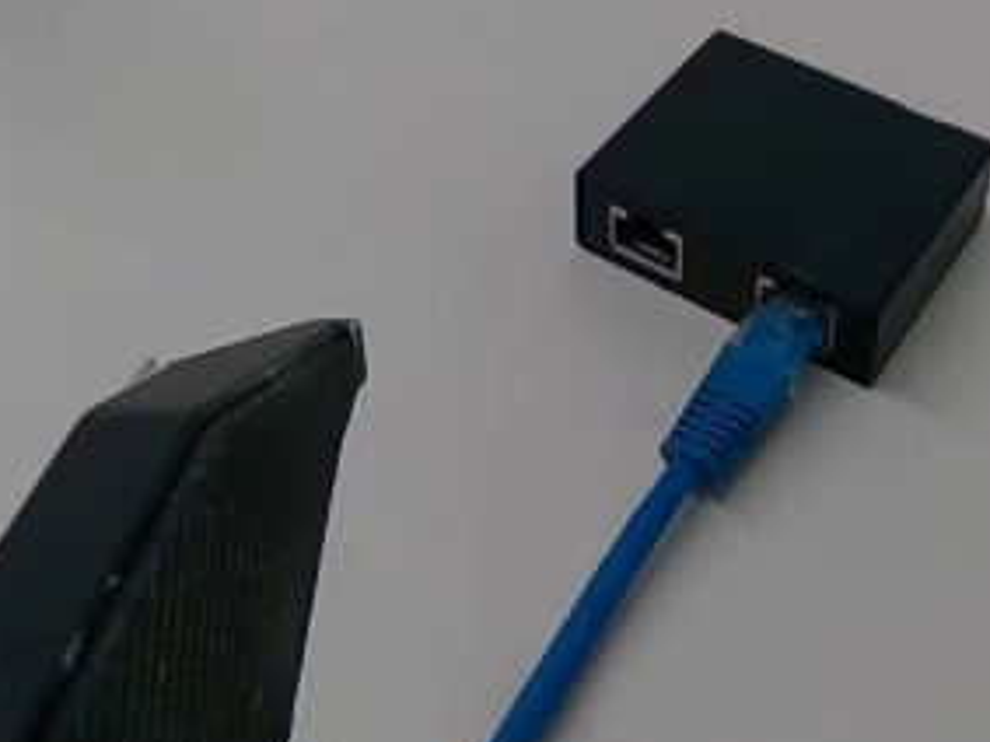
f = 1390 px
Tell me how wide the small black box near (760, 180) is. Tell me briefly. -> Close to 5.6 centimeters.
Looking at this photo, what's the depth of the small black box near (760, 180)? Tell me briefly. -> 21.8 centimeters or so.
